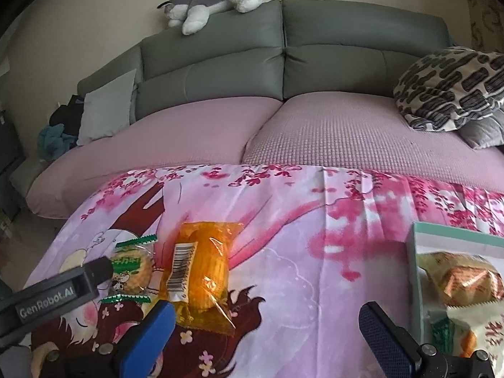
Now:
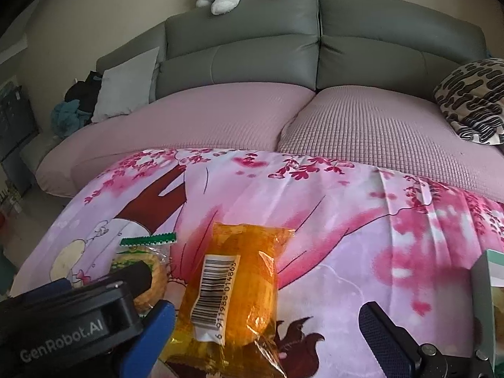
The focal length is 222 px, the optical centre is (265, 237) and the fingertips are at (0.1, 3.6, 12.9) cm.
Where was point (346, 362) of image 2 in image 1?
[283, 318]
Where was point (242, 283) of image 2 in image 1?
[199, 259]
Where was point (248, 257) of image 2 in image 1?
[203, 243]
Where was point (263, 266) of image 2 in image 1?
[214, 248]
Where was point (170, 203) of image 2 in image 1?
[152, 213]
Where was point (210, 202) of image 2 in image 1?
[182, 209]
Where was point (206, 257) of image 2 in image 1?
[176, 246]
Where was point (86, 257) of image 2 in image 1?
[88, 261]
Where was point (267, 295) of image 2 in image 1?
[217, 267]
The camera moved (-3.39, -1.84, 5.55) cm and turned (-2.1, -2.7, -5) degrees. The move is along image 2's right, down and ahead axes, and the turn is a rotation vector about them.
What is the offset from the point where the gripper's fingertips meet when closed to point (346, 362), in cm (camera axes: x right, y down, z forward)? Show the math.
Same point in image 1: (283, 318)
Lens distortion: too large to triangulate
Estimated depth ≈ 11.7 cm
Right of the camera ≈ 5.1 cm
Down from the camera ≈ 7.9 cm
From the fingertips = (right, down, depth) − fingertips = (5.1, 7.9, 11.7) − (0.1, 3.6, 12.9) = (5.0, 4.3, -1.2) cm
Would the fingertips close on that exact spot? no
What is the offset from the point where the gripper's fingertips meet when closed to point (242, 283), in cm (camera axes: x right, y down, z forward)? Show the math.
Same point in image 1: (199, 259)
Lens distortion: small
Without the rotation = (199, 259) rotated by (2.1, 2.7, 5) degrees = (209, 245)
Parallax in y = 245 − 283 = -38 px
Pixels from centre = 245 − 237 = 8 px
Depth = (focal length × move down − pixels from centre × move ahead) / parallax = (222 × (-1.84) − 8 × 5.55) / (-38) = (-408.48 − 44.4) / (-38) = -452.88 / (-38) = 11.9 cm
Right of the camera = (x − centre x) × depth / focal length = (242 − 265) × 11.9 / 222 = -1.2 cm
Down from the camera = (y − centre y) × depth / focal length = (283 − 237) × 11.9 / 222 = 2.5 cm
From the fingertips = (right, down, depth) − fingertips = (-1.2, 2.5, 11.9) − (0.1, 3.6, 12.9) = (-1.3, -1.1, -1.0) cm
Would the fingertips close on that exact spot? maybe
